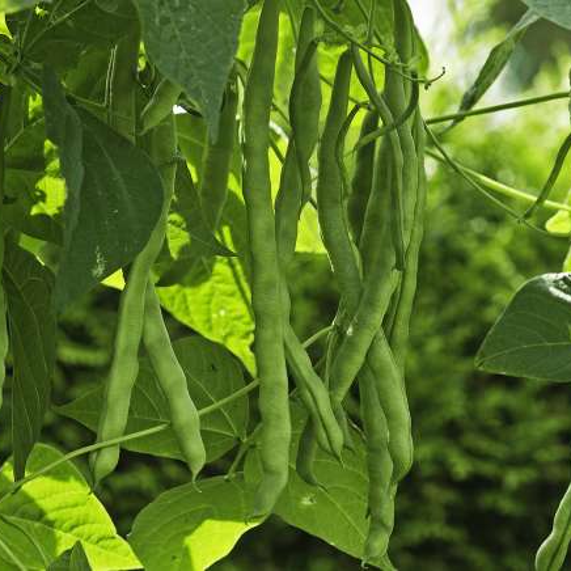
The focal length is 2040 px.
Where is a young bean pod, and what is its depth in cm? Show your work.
Pixel: (132, 312)
Edge pixels: (96, 482), (169, 115)
Size in pixels = √((169 − 96)² + (482 − 115)²) = 374 px
Physical size ≈ 13.2 cm
Depth = focal length × physical size ÷ size in pixels = 2040 × 13.2 ÷ 374 = 72.0 cm
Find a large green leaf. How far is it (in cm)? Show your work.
Pixel: (98, 195)
Edge pixels: (49, 72), (106, 274)
Size in pixels = √((106 − 49)² + (274 − 72)²) = 210 px
Physical size ≈ 6.8 cm
Depth = focal length × physical size ÷ size in pixels = 2040 × 6.8 ÷ 210 = 66.1 cm
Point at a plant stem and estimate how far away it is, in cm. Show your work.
Pixel: (498, 108)
Edge pixels: (424, 121), (570, 93)
Size in pixels = √((570 − 424)² + (121 − 93)²) = 149 px
Physical size ≈ 6.5 cm
Depth = focal length × physical size ÷ size in pixels = 2040 × 6.5 ÷ 149 = 89.0 cm
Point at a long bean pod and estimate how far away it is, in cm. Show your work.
Pixel: (352, 279)
Edge pixels: (341, 59), (396, 476)
Size in pixels = √((396 − 341)² + (476 − 59)²) = 421 px
Physical size ≈ 15.3 cm
Depth = focal length × physical size ÷ size in pixels = 2040 × 15.3 ÷ 421 = 74.1 cm
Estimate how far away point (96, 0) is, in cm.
71.6
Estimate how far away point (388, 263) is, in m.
0.746
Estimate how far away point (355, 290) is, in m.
0.746
